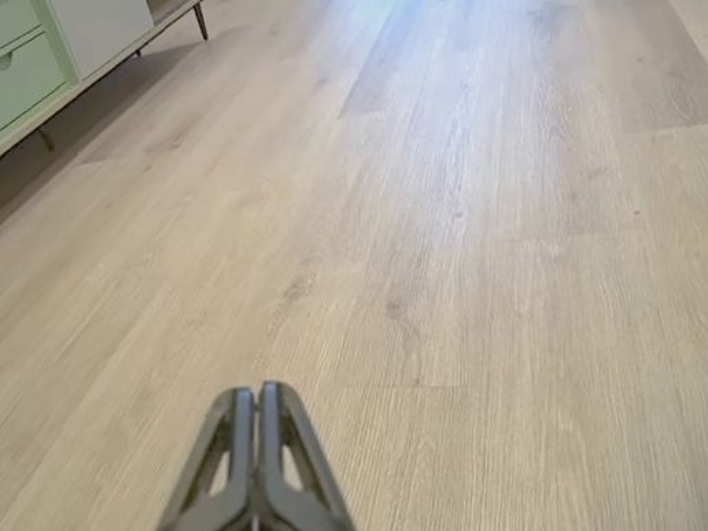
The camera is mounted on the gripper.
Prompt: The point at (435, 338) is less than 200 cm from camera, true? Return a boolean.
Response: True

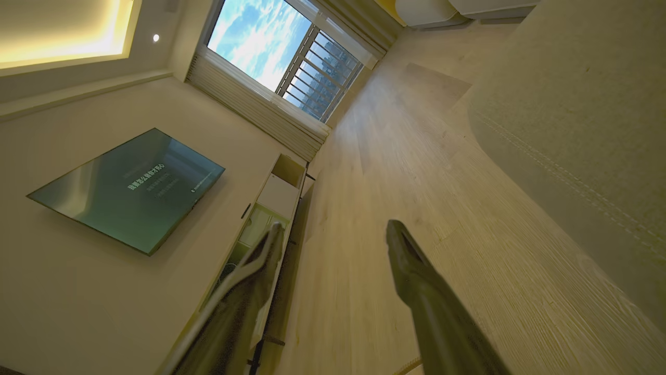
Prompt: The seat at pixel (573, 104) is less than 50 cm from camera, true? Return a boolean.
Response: True

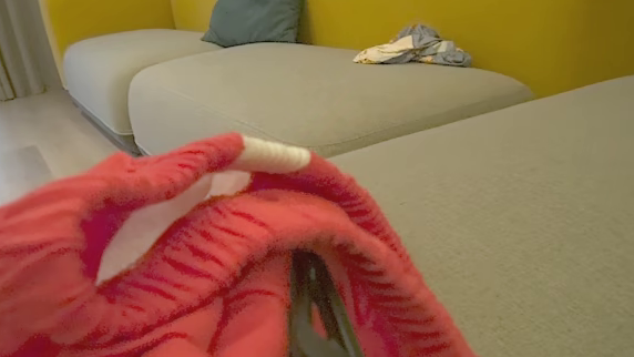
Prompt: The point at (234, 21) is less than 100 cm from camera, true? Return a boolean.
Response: False

